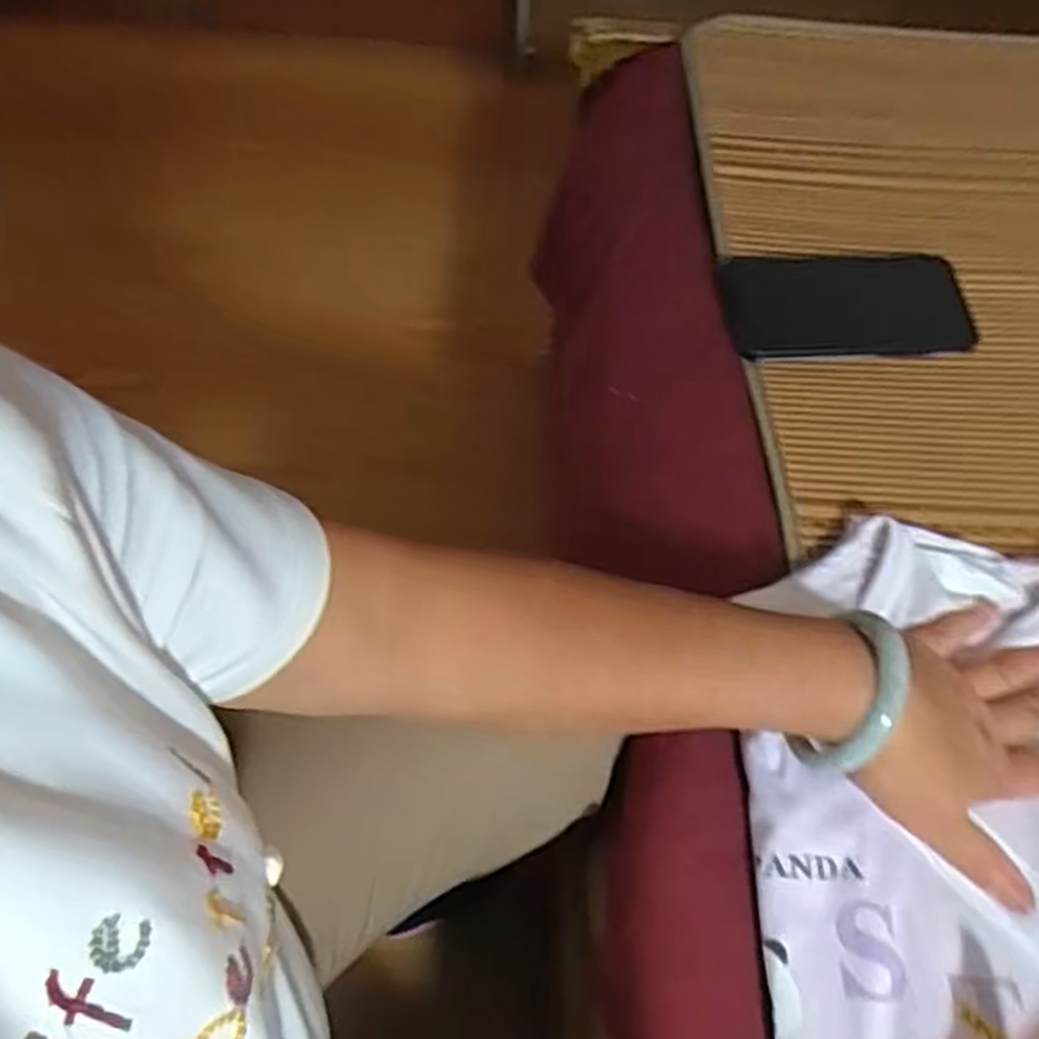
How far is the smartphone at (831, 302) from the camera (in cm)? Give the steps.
Opposite edges: (722, 310), (969, 305)
Physical size across the line of sight ≈ 16.0 cm
Size in pixels = sqrt((969 - 722)^2 + (310 - 305)^2) = 247 px
Focal length ≈ 890 px
Depth = focal length * physical size / size in pixels = 890 * 16.0 / 247 = 57.7 cm
